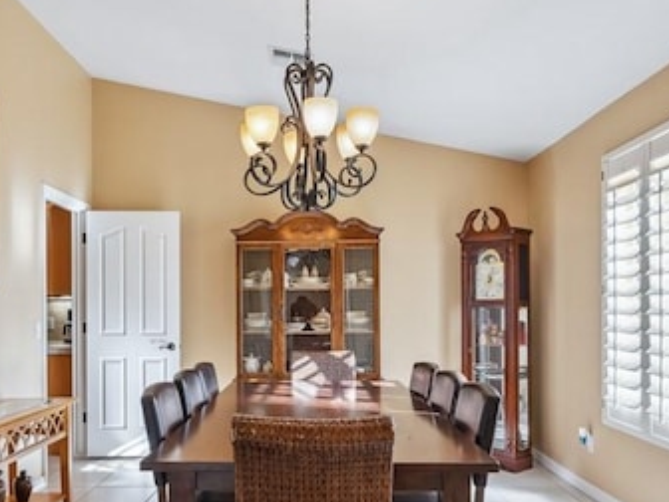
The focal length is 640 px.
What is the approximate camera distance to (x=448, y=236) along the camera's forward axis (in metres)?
5.25

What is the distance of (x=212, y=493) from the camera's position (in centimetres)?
216

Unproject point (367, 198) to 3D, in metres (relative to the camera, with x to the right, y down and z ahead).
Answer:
(0.25, -0.41, 5.22)

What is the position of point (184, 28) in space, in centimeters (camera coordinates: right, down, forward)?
(-91, -131, 392)

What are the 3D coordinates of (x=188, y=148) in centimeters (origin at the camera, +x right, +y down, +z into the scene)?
(-118, -81, 517)

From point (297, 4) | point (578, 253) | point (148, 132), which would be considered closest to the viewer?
point (297, 4)

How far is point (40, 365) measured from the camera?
4000 millimetres

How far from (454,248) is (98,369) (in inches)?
116

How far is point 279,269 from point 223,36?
170cm

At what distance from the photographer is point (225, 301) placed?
5.09m

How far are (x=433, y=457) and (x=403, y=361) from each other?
10.9 ft

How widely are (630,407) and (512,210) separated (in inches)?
84.8

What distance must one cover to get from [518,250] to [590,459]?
153cm

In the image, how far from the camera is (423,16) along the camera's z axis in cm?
328

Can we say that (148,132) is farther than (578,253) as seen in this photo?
Yes

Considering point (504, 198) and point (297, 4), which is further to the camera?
point (504, 198)

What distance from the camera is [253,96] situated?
197 inches

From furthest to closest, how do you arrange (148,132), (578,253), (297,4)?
(148,132) → (578,253) → (297,4)

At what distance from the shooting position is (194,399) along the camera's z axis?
8.92ft

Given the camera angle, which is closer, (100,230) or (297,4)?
(297,4)

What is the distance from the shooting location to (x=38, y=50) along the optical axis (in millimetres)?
4175

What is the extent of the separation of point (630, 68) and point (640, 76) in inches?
4.3

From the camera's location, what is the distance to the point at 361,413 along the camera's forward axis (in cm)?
249
